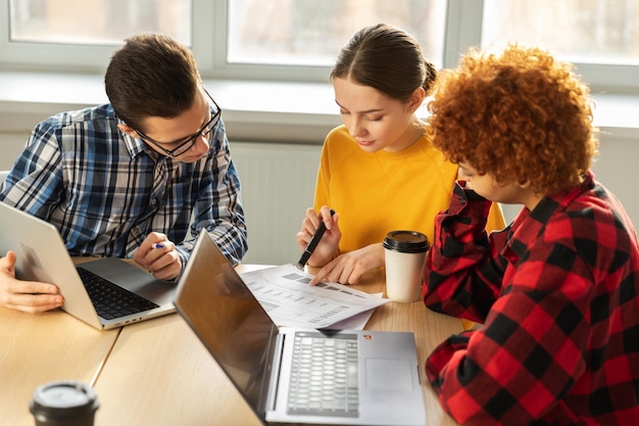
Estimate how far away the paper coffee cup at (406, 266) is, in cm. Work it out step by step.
Edge pixels: (406, 230), (406, 302)
Actual size ≈ 13.2 cm
Apparent size = 302 − 230 = 72 px
Focal length ≈ 840 px
Distance = focal length × actual size / apparent size = 840 × 13.2 / 72 = 154.0 cm
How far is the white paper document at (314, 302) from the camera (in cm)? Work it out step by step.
Edge pixels: (240, 273), (389, 300)
Actual size ≈ 27.5 cm
Apparent size = √((389 − 240)² + (300 − 273)²) = 151 px
Distance = focal length × actual size / apparent size = 840 × 27.5 / 151 = 153.0 cm
